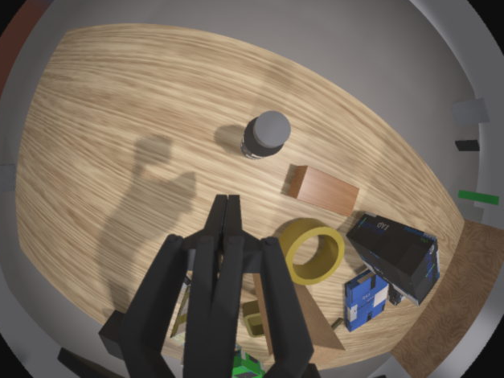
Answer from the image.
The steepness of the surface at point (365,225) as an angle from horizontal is 90 degrees.
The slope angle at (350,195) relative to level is 0 degrees.
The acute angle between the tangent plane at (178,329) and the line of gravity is 1 degree.
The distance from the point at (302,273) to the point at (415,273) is 17.2 centimetres.
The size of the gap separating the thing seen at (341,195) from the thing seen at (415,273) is 5.1 centimetres.
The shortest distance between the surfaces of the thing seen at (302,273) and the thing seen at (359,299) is 10.1 centimetres.
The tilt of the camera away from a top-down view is 9 degrees.
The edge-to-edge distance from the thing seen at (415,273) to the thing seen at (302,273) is 3.4 centimetres.
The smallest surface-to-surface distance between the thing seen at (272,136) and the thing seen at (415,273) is 20.5 centimetres.
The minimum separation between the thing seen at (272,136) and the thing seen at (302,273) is 11.2 centimetres.
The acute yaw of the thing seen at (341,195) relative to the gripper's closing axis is 19 degrees.
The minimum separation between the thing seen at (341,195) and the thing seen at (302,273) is 2.2 centimetres.
